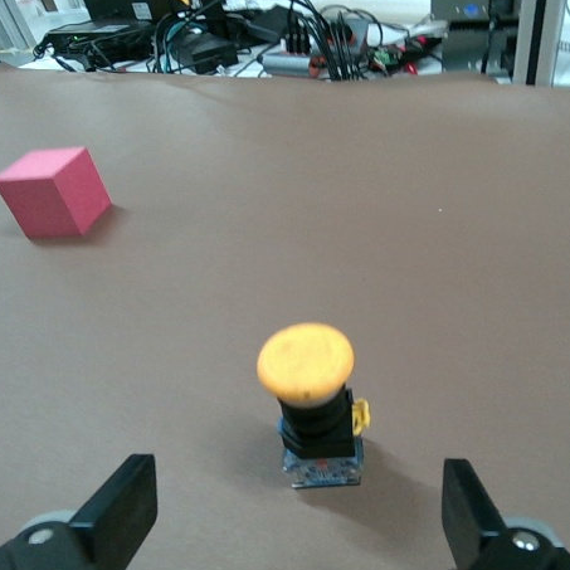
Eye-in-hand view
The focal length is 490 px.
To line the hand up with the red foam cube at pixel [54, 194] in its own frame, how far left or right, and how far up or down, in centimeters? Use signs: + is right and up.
-23, 13

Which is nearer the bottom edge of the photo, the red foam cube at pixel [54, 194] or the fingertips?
the fingertips

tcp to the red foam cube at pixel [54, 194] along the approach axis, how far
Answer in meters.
0.26

